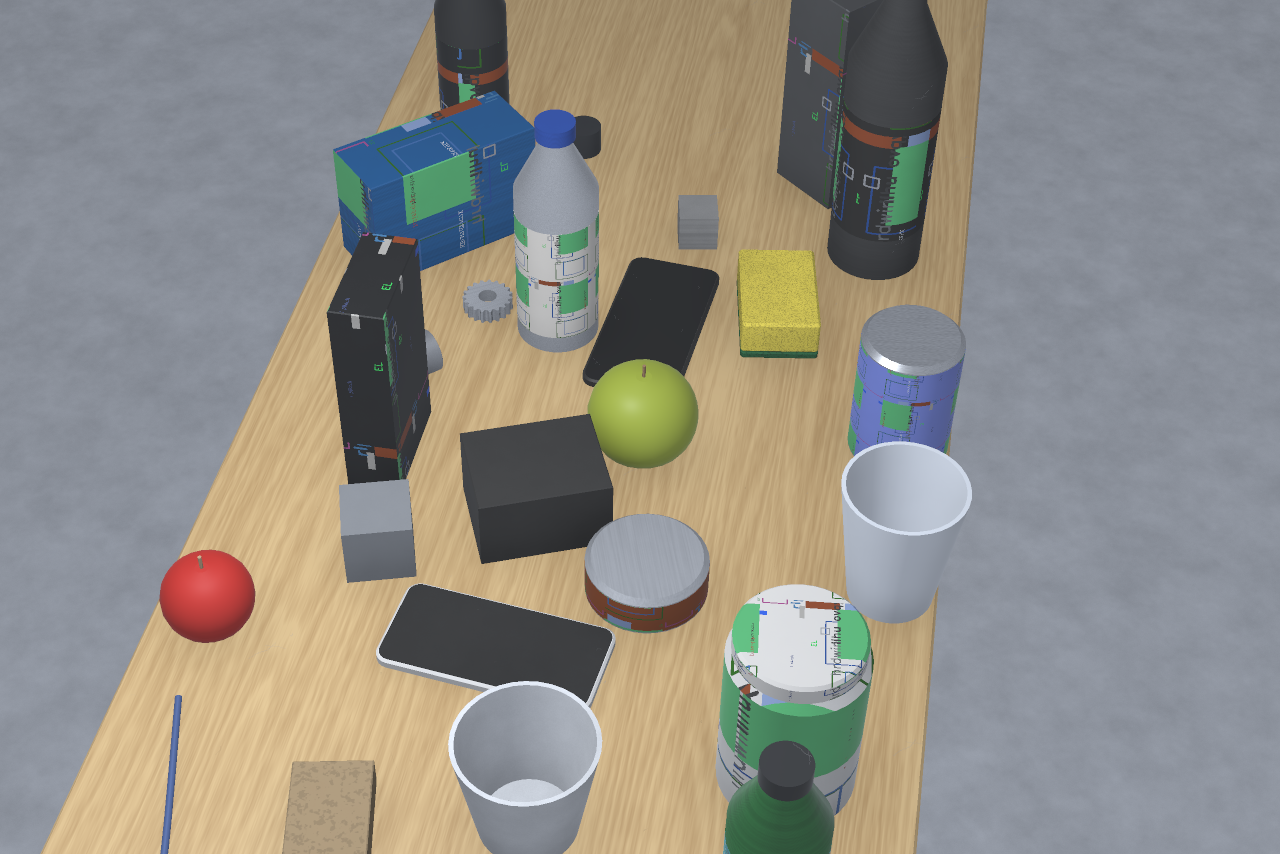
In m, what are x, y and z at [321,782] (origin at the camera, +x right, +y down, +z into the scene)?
(-0.195, 0.218, 1.182)

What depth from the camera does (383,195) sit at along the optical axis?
149.5 cm

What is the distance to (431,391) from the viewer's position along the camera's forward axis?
146.7 centimetres

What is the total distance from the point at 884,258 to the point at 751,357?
0.148 metres

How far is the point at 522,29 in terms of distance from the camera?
5.994 feet

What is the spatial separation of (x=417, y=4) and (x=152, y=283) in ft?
2.573

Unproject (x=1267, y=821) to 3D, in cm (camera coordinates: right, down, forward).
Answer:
(67.2, 42.2, 206.4)

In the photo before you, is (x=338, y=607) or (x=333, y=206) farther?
(x=333, y=206)

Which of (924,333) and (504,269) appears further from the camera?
(504,269)

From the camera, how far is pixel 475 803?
1124 millimetres

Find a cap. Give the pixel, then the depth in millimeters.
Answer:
[588, 136], 1666 millimeters

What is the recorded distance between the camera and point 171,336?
8.492 feet

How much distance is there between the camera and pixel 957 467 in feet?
4.181

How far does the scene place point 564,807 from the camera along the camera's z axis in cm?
112.0

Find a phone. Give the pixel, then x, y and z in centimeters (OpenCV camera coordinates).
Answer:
[492,643], at (-9.8, 14.4, 128.1)

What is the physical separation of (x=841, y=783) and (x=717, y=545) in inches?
9.48

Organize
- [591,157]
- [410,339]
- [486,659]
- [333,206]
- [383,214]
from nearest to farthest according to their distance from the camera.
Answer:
[486,659] < [410,339] < [383,214] < [591,157] < [333,206]

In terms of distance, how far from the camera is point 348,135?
115.02 inches

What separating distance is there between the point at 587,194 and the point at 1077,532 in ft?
3.767
